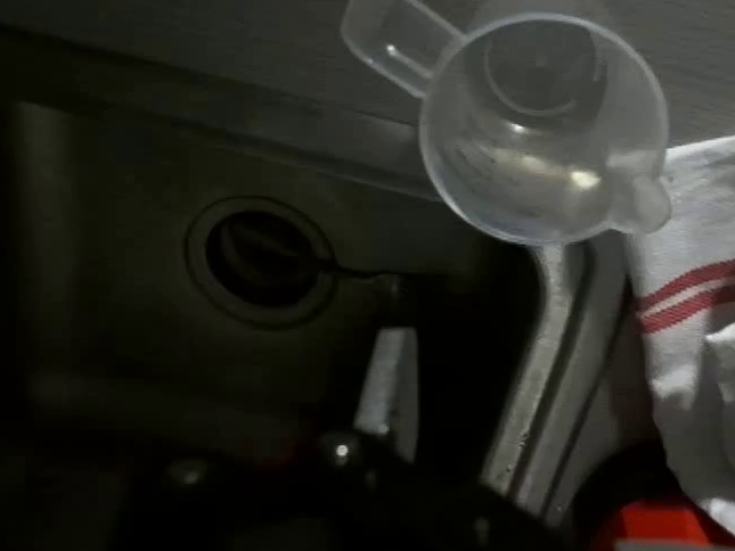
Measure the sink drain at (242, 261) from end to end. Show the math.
True span ≈ 11.5 cm
Endpoints: (187, 261), (332, 261)
Span in the image = 332 - 187 = 145 px
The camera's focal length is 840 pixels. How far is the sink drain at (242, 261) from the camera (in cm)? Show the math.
Depth = focal length · true span / span in the image = 840 · 11.5 / 145 = 66.6 cm
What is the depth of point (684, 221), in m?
0.370
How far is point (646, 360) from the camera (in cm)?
41.3
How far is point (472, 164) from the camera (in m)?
0.323
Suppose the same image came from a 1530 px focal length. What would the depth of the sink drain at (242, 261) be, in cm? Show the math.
Depth = focal length · true span / span in the image = 1530 · 11.5 / 145 = 121.3 cm
